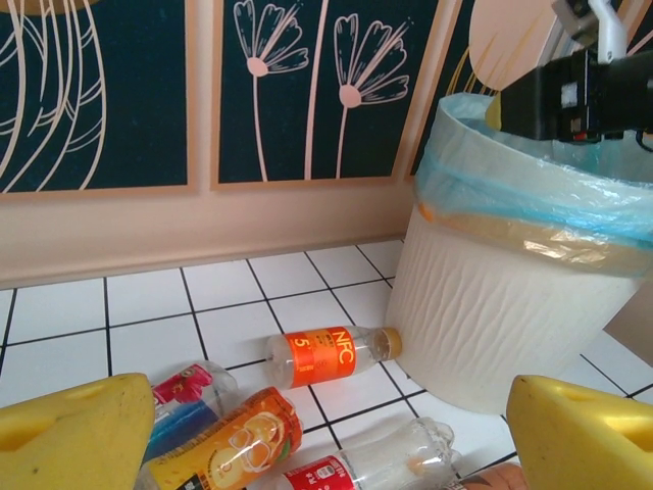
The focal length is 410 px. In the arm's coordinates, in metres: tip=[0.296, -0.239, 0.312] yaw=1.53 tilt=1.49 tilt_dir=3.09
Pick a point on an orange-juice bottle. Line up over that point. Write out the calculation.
Orange-juice bottle: at (230, 444)
Where the gripper would land: below the image
Gap right in the image ~ -0.036 m
Gap up in the image ~ 0.133 m
Image right, in the arm's axes = (cos(yaw), sin(yaw)) = (cos(1.53), sin(1.53)) = (0.041, 0.999)
Image up, in the arm's axes = (-sin(yaw), cos(yaw)) = (-0.999, 0.041)
Move = gap right * image right + gap up * image up = -0.036 * (0.041, 0.999) + 0.133 * (-0.999, 0.041) = (-0.134, -0.031) m
Target = tip + move = (0.296, -0.239) + (-0.134, -0.031) = (0.162, -0.270) m
Distance to move = sqrt((-0.134)**2 + (-0.031)**2) = 0.138 m
Lined up before moving (within 0.02 m)? 0.138 >= 0.02, so no
